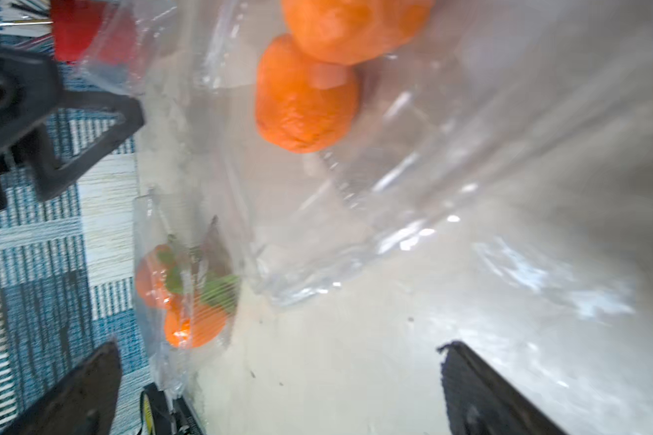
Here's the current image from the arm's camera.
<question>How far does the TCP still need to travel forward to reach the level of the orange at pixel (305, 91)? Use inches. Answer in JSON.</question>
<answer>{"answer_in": 3.7}</answer>
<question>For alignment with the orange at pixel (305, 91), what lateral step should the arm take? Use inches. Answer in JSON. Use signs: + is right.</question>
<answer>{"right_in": 0.4}</answer>
